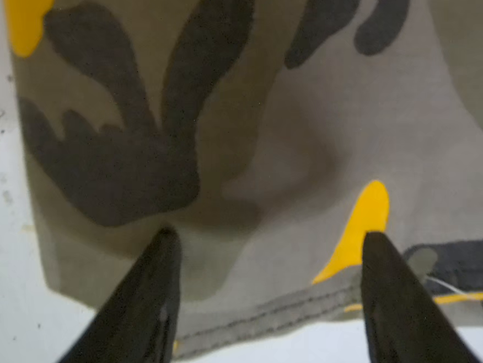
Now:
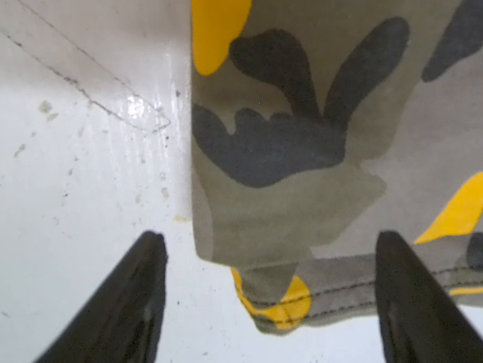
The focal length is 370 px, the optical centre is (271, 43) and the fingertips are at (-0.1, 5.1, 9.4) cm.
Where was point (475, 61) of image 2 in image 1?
[343, 37]
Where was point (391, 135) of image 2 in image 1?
[254, 141]
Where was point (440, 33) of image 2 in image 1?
[302, 5]
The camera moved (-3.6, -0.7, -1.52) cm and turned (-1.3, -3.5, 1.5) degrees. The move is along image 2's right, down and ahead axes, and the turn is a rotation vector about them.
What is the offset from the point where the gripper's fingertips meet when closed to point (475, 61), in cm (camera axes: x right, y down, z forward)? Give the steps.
In image 1: (343, 37)
Lens distortion: small
With the camera's turn undone = (343, 37) rotated by (1.3, 3.5, -1.5) degrees = (367, 26)
Disparity in x = 367 - 475 = -108 px
Pixels from centre = 367 - 271 = 96 px
Depth = (focal length * move right - pixels from centre * move ahead) / disparity = (370 * (-3.6) - 96 * (-1.52)) / (-108) = (-1332 - (-145.92)) / (-108) = -1186.08 / (-108) = 11.0 cm
Right of the camera = (x - centre x) * depth / focal length = (475 - 271) * 11.0 / 370 = 6.1 cm
Down from the camera = (y - centre y) * depth / focal length = (61 - 43) * 11.0 / 370 = 0.5 cm
Offset = (right, down, depth) - fingertips = (6.1, 0.5, 11.0) - (-0.1, 5.1, 9.4) = (6.2, -4.6, 1.6) cm
Would closing now pinch that exact spot? no
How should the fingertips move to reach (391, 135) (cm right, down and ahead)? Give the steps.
In image 1: (254, 141)
Lens distortion: small
With the camera's turn undone = (254, 141) rotated by (1.3, 3.5, -1.5) degrees = (279, 132)
Disparity in x = 279 - 391 = -112 px
Pixels from centre = 279 - 271 = 8 px
Depth = (focal length * move right - pixels from centre * move ahead) / disparity = (370 * (-3.6) - 8 * (-1.52)) / (-112) = (-1332 - (-12.16)) / (-112) = -1319.84 / (-112) = 11.8 cm
Right of the camera = (x - centre x) * depth / focal length = (391 - 271) * 11.8 / 370 = 3.8 cm
Down from the camera = (y - centre y) * depth / focal length = (135 - 43) * 11.8 / 370 = 2.9 cm
Offset = (right, down, depth) - fingertips = (3.8, 2.9, 11.8) - (-0.1, 5.1, 9.4) = (3.9, -2.2, 2.4) cm
Would closing now pinch that exact spot? no
